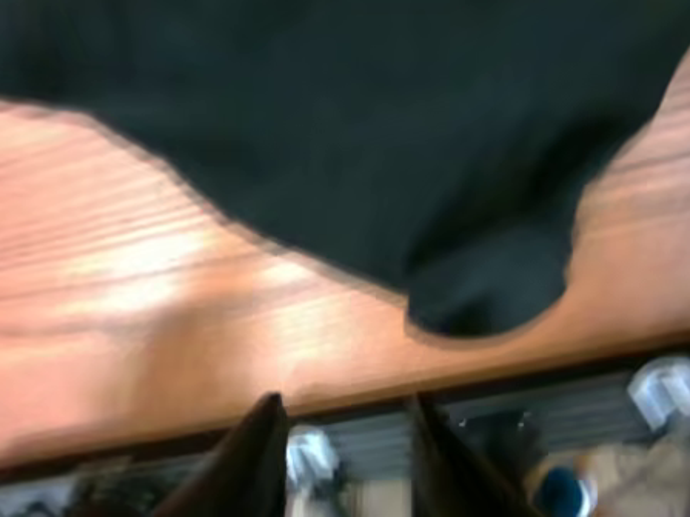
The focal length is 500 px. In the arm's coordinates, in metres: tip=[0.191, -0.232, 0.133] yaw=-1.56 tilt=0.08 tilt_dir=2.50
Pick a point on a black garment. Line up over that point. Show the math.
Black garment: pixel (393, 103)
Going straight down, the gripper lands at: (366, 155)
Error right in the picture ≈ 0.010 m
Error up in the picture ≈ 0.024 m
Picture right, in the arm's axes = (cos(yaw), sin(yaw)) = (cos(-1.56), sin(-1.56)) = (0.011, -1.000)
Picture up, in the arm's axes = (-sin(yaw), cos(yaw)) = (1.000, 0.011)
Move = error right × picture right + error up × picture up = 0.010 × (0.011, -1.000) + 0.024 × (1.000, 0.011) = (0.024, -0.010) m
Goal = tip + move = (0.191, -0.232) + (0.024, -0.010) = (0.215, -0.242) m
Distance to move = √(0.024² + (-0.010)²) = 0.026 m
Lined up before the move (within 0.02 m)? 0.026 ≥ 0.02, so no
